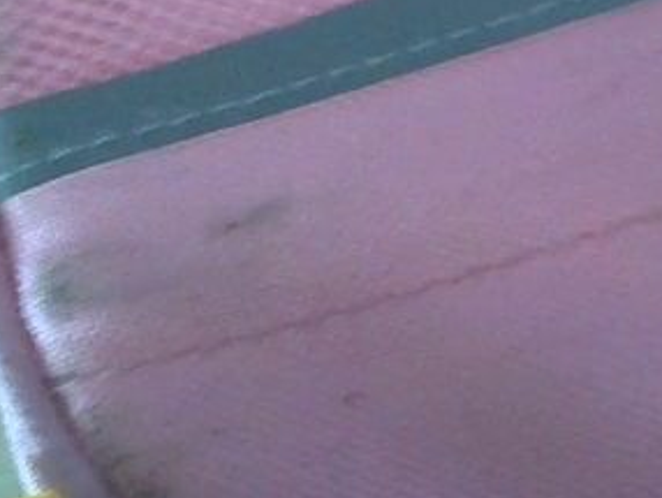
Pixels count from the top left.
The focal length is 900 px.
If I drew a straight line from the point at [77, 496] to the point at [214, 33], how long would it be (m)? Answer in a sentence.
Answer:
A string stretched from the point at [77, 496] to the point at [214, 33] would measure 0.047 m.
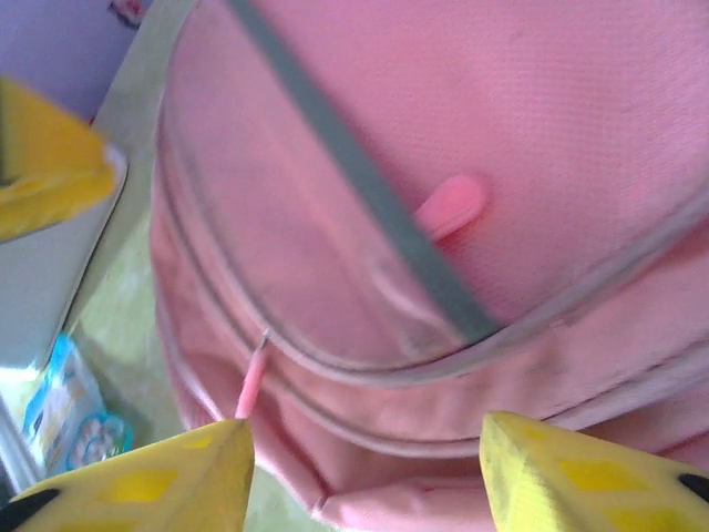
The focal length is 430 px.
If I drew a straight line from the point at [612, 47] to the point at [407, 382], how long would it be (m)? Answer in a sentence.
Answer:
A string stretched from the point at [612, 47] to the point at [407, 382] would measure 0.102 m.
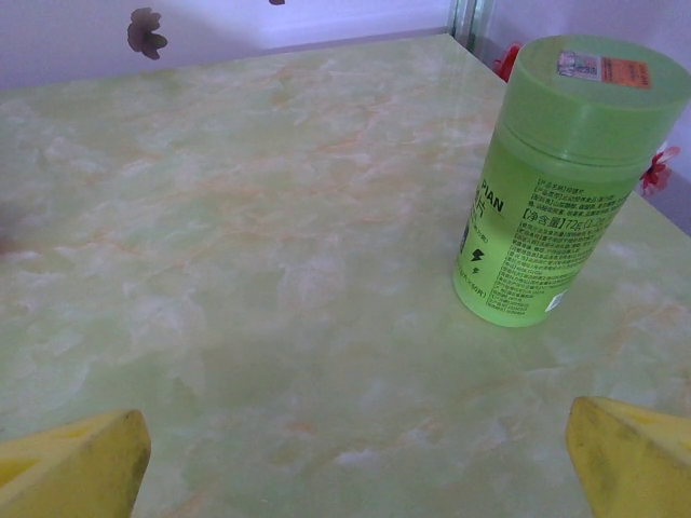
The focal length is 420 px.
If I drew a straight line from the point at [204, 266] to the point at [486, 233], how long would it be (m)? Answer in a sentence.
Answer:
A string stretched from the point at [204, 266] to the point at [486, 233] would measure 0.138 m.
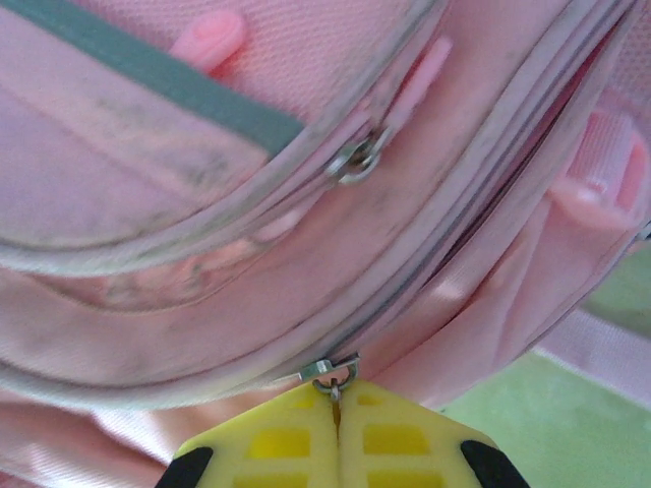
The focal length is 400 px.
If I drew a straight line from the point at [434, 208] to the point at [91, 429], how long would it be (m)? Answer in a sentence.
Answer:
A string stretched from the point at [434, 208] to the point at [91, 429] would measure 0.121 m.
